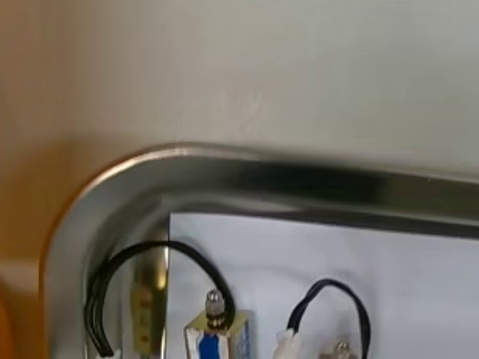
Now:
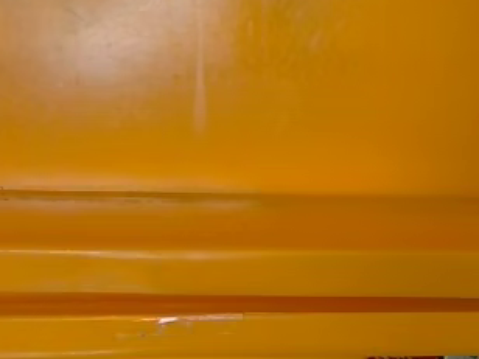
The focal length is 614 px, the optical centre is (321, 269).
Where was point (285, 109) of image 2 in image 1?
out of view
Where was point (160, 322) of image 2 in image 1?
out of view
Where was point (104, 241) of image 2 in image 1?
out of view
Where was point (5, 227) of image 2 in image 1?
out of view
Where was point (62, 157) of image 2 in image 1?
out of view
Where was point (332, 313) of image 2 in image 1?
out of view
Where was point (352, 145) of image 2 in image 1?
out of view
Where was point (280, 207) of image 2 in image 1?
out of view
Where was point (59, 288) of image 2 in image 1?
out of view
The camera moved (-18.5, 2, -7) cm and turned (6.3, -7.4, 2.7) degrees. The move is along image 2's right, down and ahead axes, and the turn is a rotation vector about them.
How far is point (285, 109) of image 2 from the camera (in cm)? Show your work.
Same point in image 1: out of view, so can't triangulate
Depth ~ 23.4 cm
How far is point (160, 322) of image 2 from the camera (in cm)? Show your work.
Same point in image 1: out of view, so can't triangulate
Depth ~ 18.7 cm
